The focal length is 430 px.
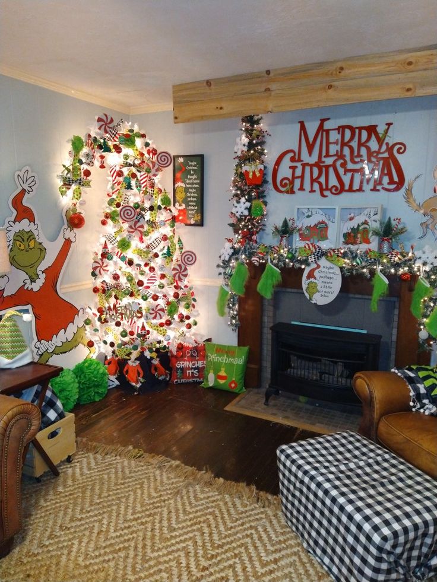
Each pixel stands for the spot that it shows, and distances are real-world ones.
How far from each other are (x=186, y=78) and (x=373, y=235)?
6.08ft

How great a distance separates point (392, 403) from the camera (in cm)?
252

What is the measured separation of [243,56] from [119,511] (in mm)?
2812

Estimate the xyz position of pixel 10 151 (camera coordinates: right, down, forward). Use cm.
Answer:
(-152, -102, 314)

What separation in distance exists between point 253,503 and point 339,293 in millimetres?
1835

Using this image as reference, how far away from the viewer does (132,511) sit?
233cm

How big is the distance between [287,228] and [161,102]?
174 cm

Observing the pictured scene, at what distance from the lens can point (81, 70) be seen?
3.10m

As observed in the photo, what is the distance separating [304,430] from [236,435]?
1.73 ft

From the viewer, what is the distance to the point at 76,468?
2.71m

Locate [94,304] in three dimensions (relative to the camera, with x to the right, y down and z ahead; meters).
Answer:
(-1.18, 0.13, 4.11)

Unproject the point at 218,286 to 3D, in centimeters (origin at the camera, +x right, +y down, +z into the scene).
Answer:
(0, -5, 419)

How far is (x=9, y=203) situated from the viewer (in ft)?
10.4

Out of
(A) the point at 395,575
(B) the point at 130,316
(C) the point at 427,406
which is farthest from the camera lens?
(B) the point at 130,316

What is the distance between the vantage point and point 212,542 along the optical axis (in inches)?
82.9

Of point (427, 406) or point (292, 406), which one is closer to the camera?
point (427, 406)

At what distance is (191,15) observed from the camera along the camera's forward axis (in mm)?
2189

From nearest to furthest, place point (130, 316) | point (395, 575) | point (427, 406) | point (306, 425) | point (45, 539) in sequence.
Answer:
point (395, 575)
point (45, 539)
point (427, 406)
point (306, 425)
point (130, 316)

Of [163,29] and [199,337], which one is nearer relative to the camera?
[163,29]

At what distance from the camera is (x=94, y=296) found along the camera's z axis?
4.11 metres

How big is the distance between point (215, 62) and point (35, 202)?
1723mm

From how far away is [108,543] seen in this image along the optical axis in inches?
82.7

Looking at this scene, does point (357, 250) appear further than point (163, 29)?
Yes
